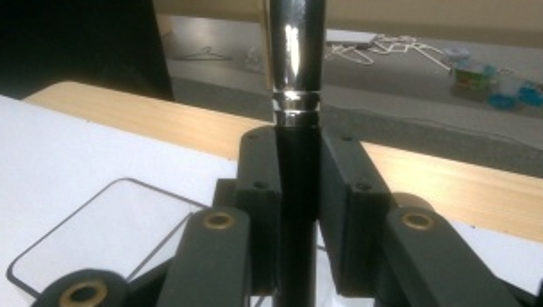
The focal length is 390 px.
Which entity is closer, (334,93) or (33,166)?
(33,166)

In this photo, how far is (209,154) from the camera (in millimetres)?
363

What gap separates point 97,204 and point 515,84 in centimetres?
196.3

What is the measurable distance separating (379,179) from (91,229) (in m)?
0.138

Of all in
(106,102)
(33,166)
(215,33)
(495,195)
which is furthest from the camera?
(215,33)

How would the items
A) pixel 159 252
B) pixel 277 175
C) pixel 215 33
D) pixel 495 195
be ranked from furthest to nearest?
pixel 215 33
pixel 495 195
pixel 159 252
pixel 277 175

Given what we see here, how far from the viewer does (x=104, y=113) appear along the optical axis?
48.5cm

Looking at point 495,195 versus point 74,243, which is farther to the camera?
point 495,195

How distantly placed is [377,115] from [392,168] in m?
1.396

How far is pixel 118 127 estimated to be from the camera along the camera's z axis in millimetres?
456

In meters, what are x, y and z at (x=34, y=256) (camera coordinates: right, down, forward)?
(-0.092, 0.040, 0.150)

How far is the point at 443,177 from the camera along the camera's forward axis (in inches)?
13.52

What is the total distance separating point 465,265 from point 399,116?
1.703 metres

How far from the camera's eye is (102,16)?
115.6cm

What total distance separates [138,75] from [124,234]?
1250mm

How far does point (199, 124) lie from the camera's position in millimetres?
444

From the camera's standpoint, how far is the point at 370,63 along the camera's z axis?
2089mm

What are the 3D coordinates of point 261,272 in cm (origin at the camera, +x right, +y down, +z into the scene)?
(-0.2, 2.4, 7.9)

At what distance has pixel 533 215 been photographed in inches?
11.88

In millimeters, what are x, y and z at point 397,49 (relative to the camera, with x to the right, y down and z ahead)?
(717, -599, 2205)

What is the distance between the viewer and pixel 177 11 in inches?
73.47

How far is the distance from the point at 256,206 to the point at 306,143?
0.028 meters
